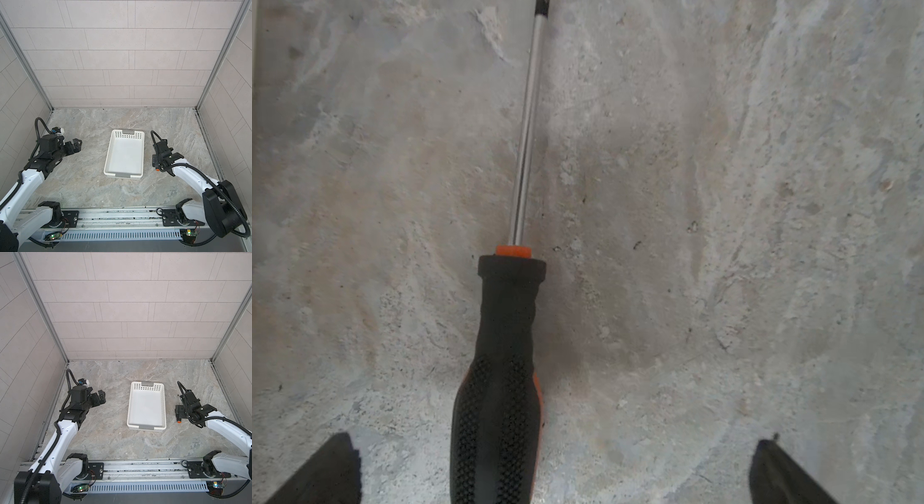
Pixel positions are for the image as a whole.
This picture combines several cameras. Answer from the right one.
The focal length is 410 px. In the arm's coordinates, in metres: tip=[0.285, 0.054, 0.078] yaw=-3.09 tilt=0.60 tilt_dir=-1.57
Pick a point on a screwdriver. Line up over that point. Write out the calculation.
Screwdriver: at (499, 439)
Going straight down, the gripper lands at: (575, 376)
Gap right in the picture ~ -0.025 m
Gap up in the picture ~ -0.012 m
Picture right, in the arm's axes = (cos(yaw), sin(yaw)) = (cos(-3.09), sin(-3.09)) = (-0.999, -0.052)
Picture up, in the arm's axes = (-sin(yaw), cos(yaw)) = (0.052, -0.999)
Move = gap right * picture right + gap up * picture up = -0.025 * (-0.999, -0.052) + (-0.012) * (0.052, -0.999) = (0.024, 0.013) m
Goal = tip + move = (0.285, 0.054) + (0.024, 0.013) = (0.309, 0.067) m
Length of the move = sqrt(0.024**2 + 0.013**2) = 0.027 m
Lined up before moving (within 0.02 m)? 0.027 >= 0.02, so no
